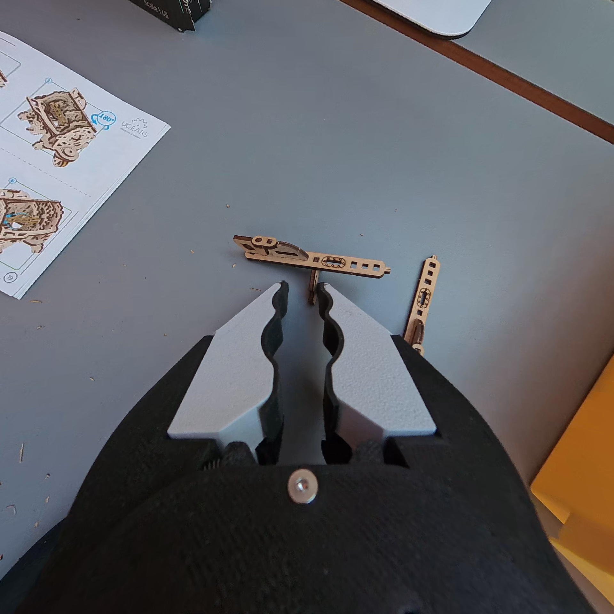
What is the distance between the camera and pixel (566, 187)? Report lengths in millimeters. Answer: About 192 mm.
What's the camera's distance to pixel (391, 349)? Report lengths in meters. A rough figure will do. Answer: About 0.09 m.
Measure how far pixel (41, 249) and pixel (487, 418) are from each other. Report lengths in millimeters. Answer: About 274 mm.
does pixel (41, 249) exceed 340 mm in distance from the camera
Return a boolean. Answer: False
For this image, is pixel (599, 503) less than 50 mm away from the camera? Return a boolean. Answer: False
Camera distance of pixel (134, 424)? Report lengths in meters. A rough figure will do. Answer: About 0.07 m.
